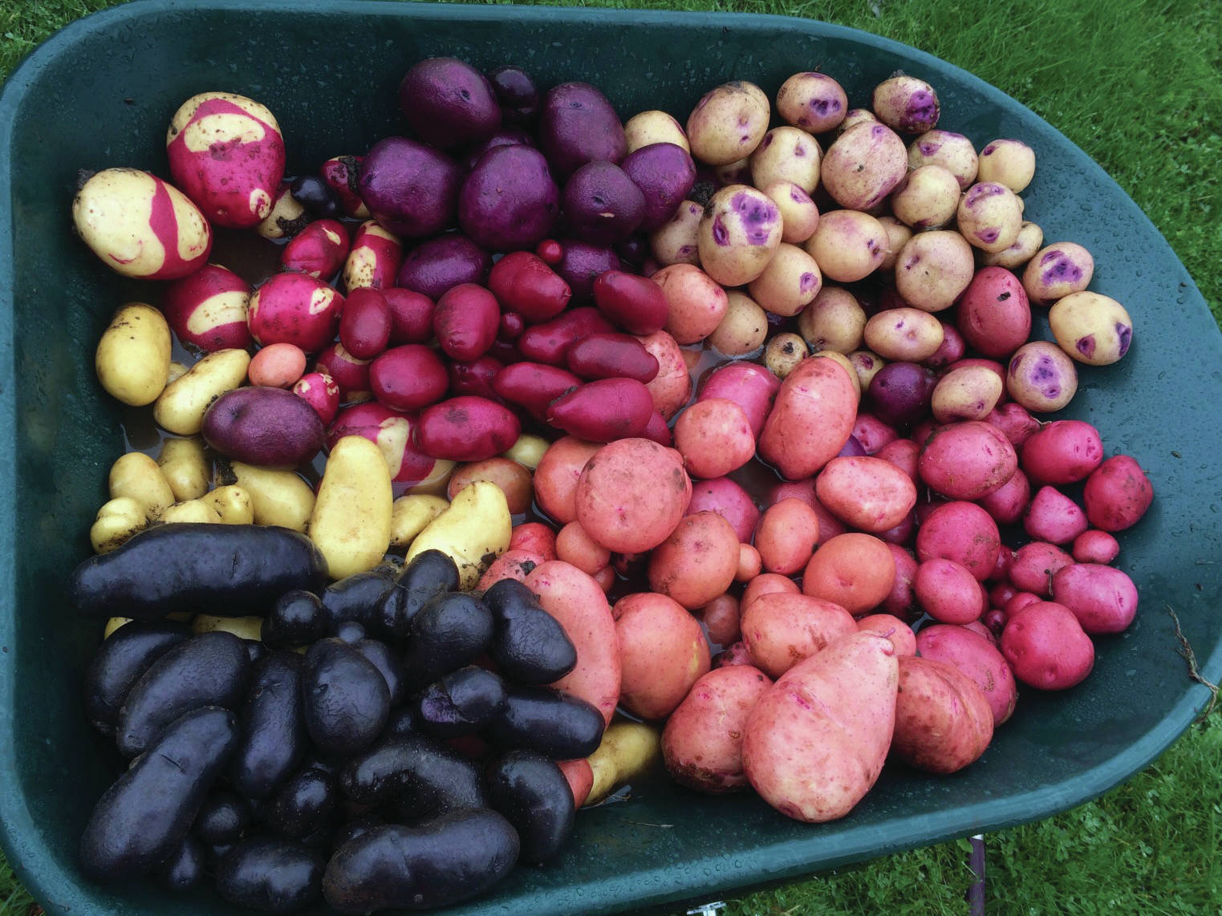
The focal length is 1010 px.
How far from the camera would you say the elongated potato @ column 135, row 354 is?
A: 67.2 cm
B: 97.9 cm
A: 67.2 cm
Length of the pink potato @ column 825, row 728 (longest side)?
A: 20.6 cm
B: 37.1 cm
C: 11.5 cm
C: 11.5 cm
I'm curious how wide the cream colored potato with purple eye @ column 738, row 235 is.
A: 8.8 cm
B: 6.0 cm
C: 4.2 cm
B: 6.0 cm
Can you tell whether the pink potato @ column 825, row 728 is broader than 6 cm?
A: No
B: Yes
B: Yes
